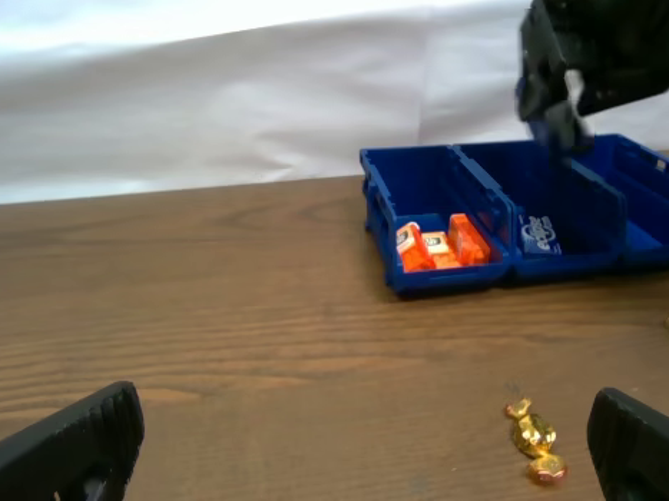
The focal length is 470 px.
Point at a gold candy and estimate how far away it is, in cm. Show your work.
Position in the image: (535, 434)
Edges: (520, 449), (555, 433)
Size in pixels = √((555 − 520)² + (449 − 433)²) = 38 px
True size ≈ 2.3 cm
Depth = focal length × true size ÷ size in pixels = 470 × 2.3 ÷ 38 = 28.4 cm
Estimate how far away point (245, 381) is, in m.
0.32
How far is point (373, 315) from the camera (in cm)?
38.3
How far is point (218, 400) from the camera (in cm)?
31.1
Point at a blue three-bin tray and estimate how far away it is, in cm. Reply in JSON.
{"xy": [605, 195], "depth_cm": 40.0}
